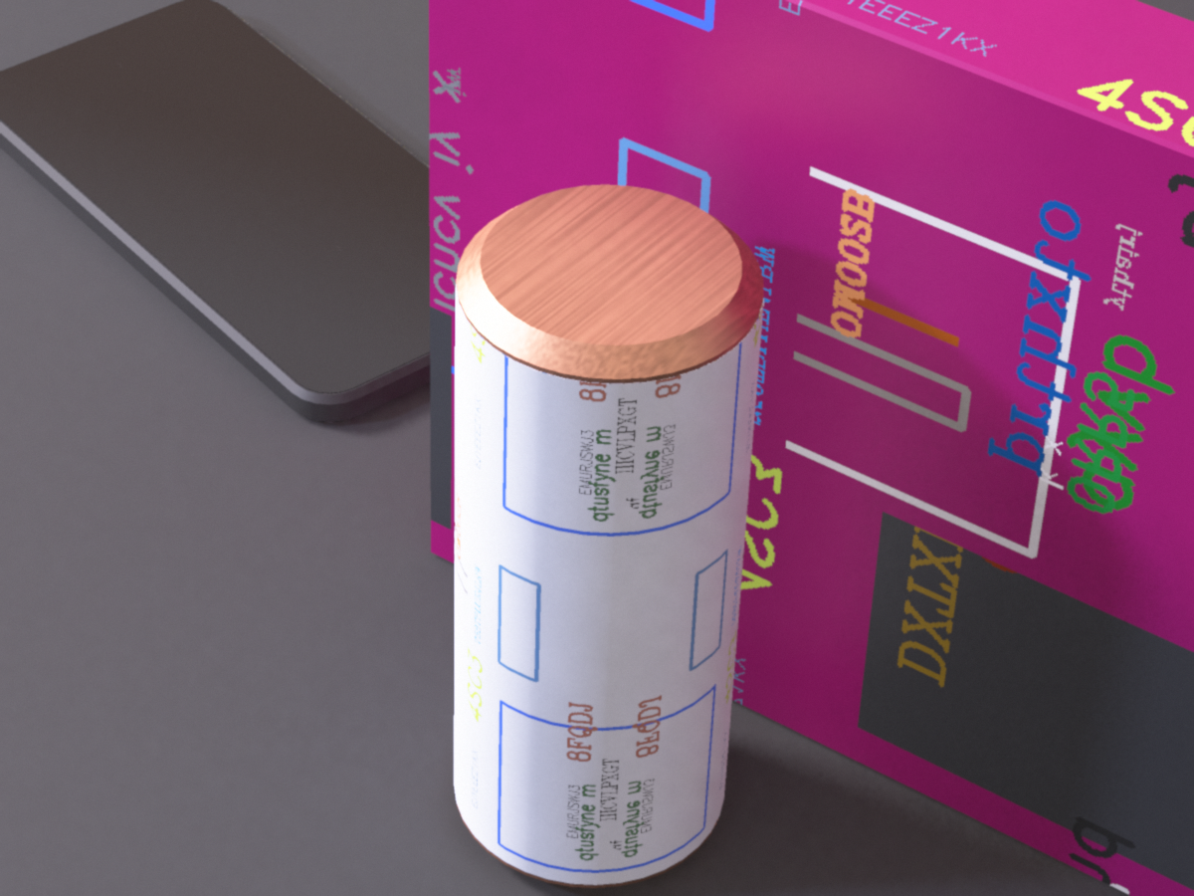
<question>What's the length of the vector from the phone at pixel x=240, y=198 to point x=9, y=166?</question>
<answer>6.3 cm</answer>
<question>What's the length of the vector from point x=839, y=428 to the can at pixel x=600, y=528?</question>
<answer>6.5 cm</answer>
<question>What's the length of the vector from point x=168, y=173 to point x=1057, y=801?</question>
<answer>28.2 cm</answer>
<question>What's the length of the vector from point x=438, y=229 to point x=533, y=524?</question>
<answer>9.5 cm</answer>
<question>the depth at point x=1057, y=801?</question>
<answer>63.6 cm</answer>
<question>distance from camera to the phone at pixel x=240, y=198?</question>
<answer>78.7 cm</answer>
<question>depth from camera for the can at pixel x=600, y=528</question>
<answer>57.1 cm</answer>
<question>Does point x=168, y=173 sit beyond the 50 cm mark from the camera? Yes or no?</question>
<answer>yes</answer>
